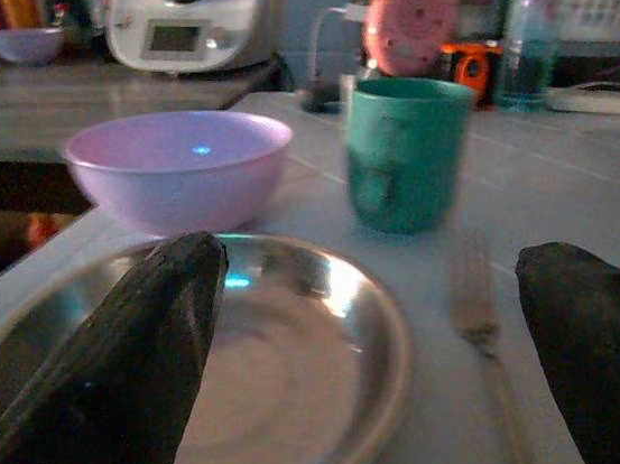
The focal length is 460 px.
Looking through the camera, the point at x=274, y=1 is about 87.9 centimetres away.
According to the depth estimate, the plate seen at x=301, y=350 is 20.6 centimetres from the camera.
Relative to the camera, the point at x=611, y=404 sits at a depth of 6.6 centimetres.
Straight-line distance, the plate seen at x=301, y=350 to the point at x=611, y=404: 15.1 centimetres.
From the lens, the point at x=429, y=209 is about 29.2 centimetres away.
